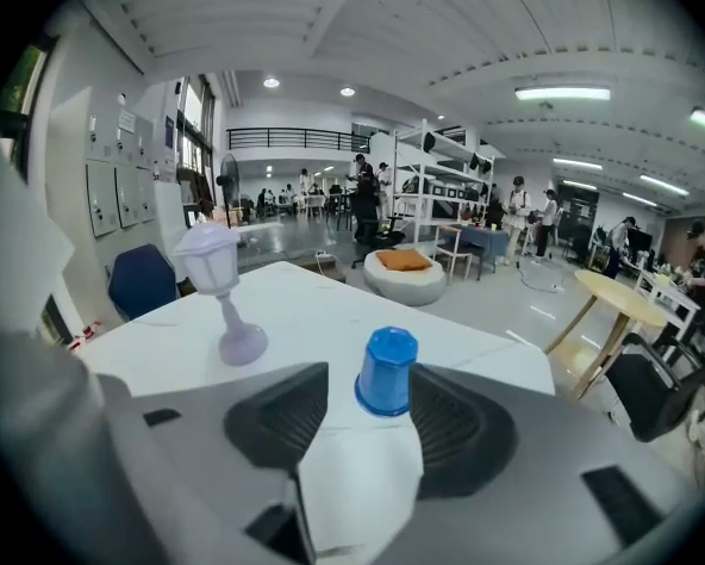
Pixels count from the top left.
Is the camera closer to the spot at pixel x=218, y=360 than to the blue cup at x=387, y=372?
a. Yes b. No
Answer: b.
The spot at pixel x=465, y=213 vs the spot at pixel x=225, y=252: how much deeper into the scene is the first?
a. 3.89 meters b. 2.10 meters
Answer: b.
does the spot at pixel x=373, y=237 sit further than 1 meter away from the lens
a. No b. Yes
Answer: b.
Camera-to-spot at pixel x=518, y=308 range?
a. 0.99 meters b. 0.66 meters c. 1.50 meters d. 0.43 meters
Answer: c.
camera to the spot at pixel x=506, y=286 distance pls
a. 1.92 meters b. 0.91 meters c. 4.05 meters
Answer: a.
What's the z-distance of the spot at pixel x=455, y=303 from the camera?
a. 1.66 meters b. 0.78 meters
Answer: a.
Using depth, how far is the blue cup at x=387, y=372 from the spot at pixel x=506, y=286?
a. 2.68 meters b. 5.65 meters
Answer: a.
